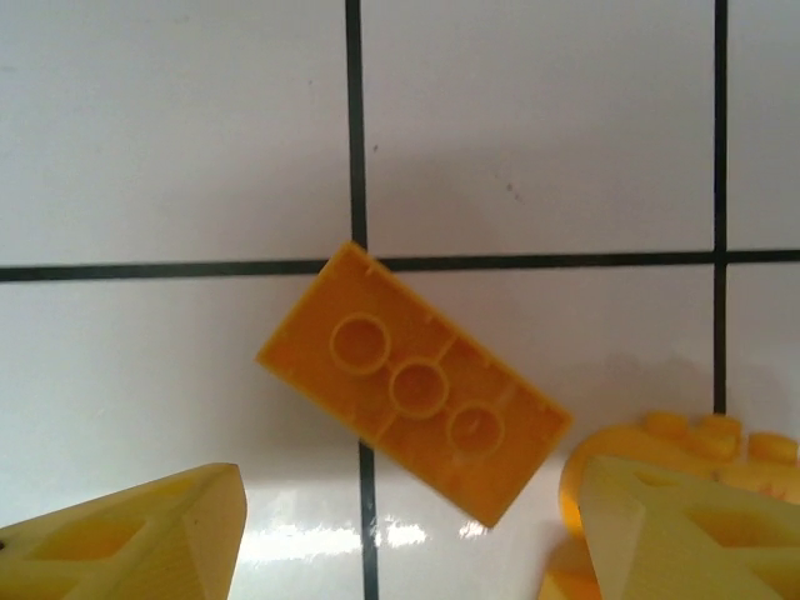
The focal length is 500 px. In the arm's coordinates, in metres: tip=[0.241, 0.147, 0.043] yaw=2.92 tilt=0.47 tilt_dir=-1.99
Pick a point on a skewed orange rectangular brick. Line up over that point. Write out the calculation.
Skewed orange rectangular brick: at (413, 381)
Spot straight below the gripper: (403, 463)
Error right in the picture ≈ 0.002 m
Error up in the picture ≈ 0.018 m
Picture right, in the arm's axes = (cos(yaw), sin(yaw)) = (cos(2.92), sin(2.92)) = (-0.976, 0.220)
Picture up, in the arm's axes = (-sin(yaw), cos(yaw)) = (-0.220, -0.976)
Move = error right × picture right + error up × picture up = 0.002 × (-0.976, 0.220) + 0.018 × (-0.220, -0.976) = (-0.006, -0.017) m
New position = tip + move = (0.241, 0.147) + (-0.006, -0.017) = (0.235, 0.130) m
Length of the move = √((-0.006)² + (-0.017)²) = 0.018 m
Lined up before moving (within 0.02 m)? 0.018 < 0.02, so yes
